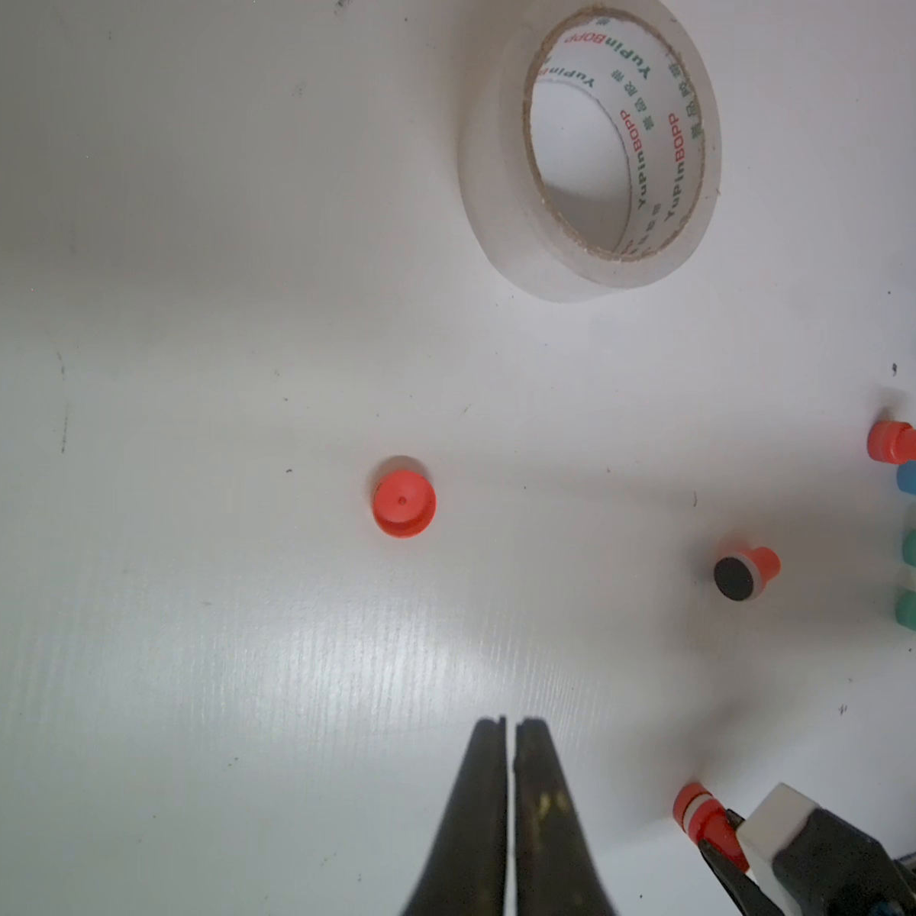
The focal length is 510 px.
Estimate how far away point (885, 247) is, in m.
0.32
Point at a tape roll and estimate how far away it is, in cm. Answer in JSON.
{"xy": [588, 144], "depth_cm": 23.0}
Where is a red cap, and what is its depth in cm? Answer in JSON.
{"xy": [404, 501], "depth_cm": 21.6}
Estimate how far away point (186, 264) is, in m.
0.18
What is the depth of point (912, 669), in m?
0.40
